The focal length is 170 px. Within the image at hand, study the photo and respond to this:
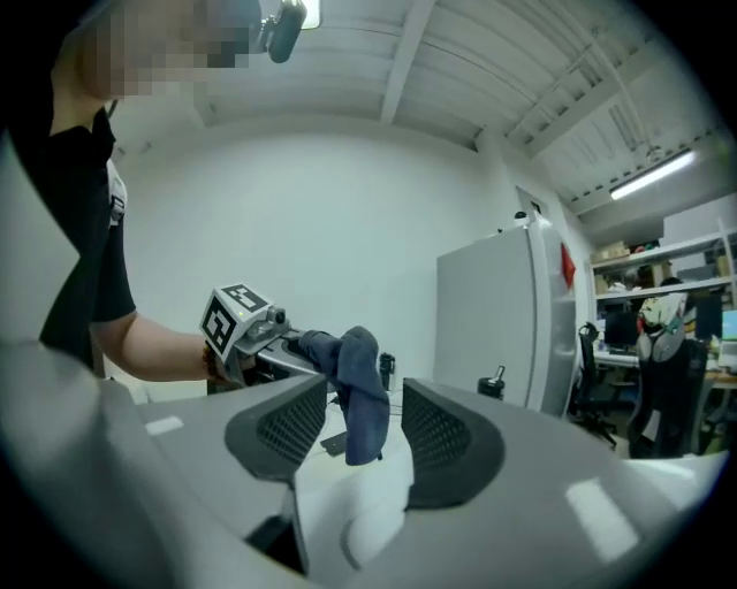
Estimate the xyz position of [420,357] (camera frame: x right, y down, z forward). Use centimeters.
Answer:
(31.0, 38.1, 94.4)

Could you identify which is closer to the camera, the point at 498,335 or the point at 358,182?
the point at 498,335

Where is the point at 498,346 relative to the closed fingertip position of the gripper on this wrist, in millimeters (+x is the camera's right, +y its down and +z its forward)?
(482, 149, 421)

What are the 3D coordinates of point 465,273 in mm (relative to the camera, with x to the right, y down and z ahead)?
(441, -82, 713)

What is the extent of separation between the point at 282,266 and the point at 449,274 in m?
0.878

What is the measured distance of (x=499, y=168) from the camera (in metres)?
1.029

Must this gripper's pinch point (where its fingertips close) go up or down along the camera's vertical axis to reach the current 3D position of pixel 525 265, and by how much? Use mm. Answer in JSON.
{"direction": "up", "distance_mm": 141}

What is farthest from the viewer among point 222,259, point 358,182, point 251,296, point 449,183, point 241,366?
point 449,183

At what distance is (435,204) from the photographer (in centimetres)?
107.1

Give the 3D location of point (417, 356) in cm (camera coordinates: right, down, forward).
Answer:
(28.8, 37.2, 94.1)

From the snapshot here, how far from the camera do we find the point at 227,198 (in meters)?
0.870

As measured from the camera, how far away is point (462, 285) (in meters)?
0.731

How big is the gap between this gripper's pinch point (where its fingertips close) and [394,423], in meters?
0.644

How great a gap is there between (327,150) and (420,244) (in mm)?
929

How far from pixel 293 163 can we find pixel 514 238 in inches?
51.27

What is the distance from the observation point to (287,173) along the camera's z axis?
0.942 m

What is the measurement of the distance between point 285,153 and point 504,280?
147.8 cm

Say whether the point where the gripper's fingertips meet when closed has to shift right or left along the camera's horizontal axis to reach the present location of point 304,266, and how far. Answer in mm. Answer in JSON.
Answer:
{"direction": "left", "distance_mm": 335}

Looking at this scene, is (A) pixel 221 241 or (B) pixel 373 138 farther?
(B) pixel 373 138

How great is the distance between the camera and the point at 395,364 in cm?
91.9

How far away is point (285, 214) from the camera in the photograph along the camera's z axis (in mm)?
918

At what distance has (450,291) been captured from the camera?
0.800m

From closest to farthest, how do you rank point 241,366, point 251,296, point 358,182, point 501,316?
point 241,366, point 251,296, point 501,316, point 358,182

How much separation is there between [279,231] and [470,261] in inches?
39.56

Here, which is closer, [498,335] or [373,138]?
[498,335]

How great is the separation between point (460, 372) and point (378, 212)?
3.175ft

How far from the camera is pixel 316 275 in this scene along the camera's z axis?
0.911m
